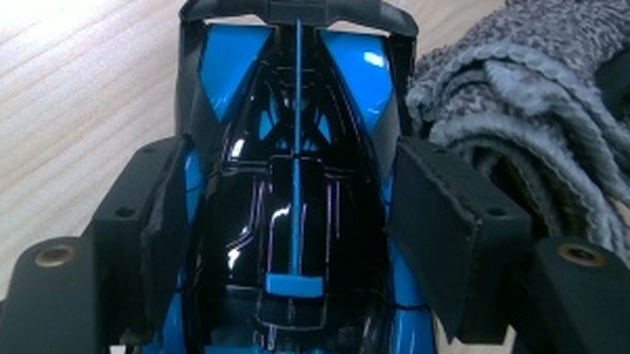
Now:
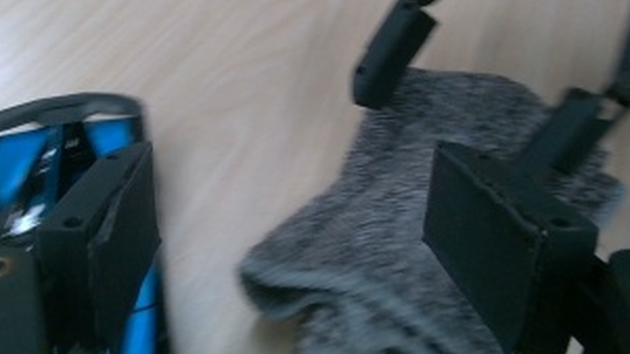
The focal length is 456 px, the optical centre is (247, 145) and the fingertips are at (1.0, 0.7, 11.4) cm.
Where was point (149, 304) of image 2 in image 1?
[417, 304]
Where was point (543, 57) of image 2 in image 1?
out of view
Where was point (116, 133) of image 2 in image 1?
[365, 52]
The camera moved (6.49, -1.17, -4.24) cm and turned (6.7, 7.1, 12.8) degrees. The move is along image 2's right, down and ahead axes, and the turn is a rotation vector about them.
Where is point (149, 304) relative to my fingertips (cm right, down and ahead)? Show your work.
Match in image 1: (417, 304)
Lens distortion: small
Corrected for the turn = (417, 304) rotated by (-6.7, -7.1, -12.8) degrees = (398, 322)
Parallax in x = 398 − 149 = 249 px
Pixels from centre = 398 − 247 = 151 px
Depth = (focal length × move right − pixels from centre × move ahead) / parallax = (456 × 6.49 − 151 × (-4.24)) / 249 = (2959.44 − (-640.24)) / 249 = 3599.68 / 249 = 14.5 cm
Right of the camera = (x − centre x) × depth / focal length = (149 − 247) × 14.5 / 456 = -3.1 cm
Down from the camera = (y − centre y) × depth / focal length = (304 − 145) × 14.5 / 456 = 5.1 cm
From the fingertips = (right, down, depth) − fingertips = (-3.1, 5.1, 14.5) − (1.0, 0.7, 11.4) = (-4.1, 4.4, 3.1) cm
Would closing now pinch that exact spot? no
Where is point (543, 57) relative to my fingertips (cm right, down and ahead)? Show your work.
Match in image 1: out of view, so can't triangulate
Estimated depth ≈ 25.9 cm
Right of the camera ≈ 17.0 cm
Down from the camera ≈ -5.0 cm
From the fingertips = (right, down, depth) − fingertips = (17.0, -5.0, 25.9) − (1.0, 0.7, 11.4) = (16.0, -5.7, 14.5) cm
Would closing now pinch that exact spot? no
